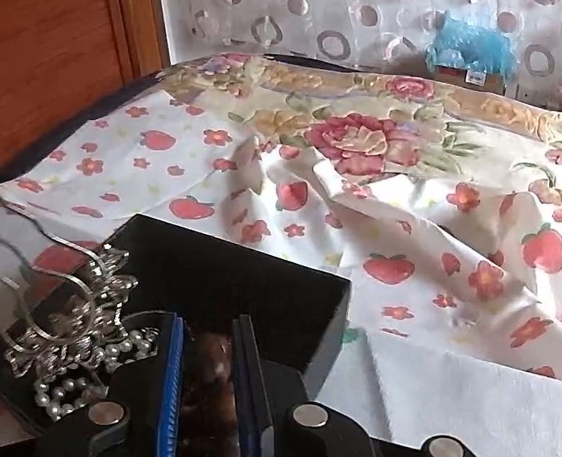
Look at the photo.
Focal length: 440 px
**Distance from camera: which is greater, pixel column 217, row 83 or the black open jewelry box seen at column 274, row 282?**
Pixel column 217, row 83

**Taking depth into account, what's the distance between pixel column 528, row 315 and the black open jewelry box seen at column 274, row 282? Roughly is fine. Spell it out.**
Sixteen inches

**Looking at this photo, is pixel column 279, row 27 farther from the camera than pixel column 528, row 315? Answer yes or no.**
Yes

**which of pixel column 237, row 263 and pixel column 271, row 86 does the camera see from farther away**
Pixel column 271, row 86

